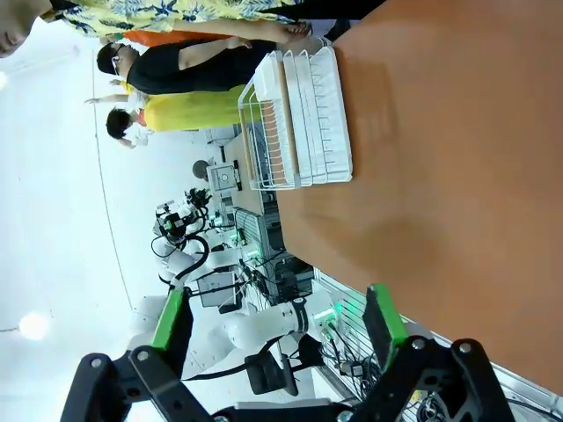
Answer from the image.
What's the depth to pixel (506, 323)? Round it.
Close to 35 centimeters.
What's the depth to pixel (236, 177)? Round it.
Close to 263 centimeters.
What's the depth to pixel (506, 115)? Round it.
Close to 31 centimeters.
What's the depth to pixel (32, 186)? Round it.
Close to 366 centimeters.
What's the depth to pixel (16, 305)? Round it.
Close to 350 centimeters.
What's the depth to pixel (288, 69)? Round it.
Close to 69 centimeters.
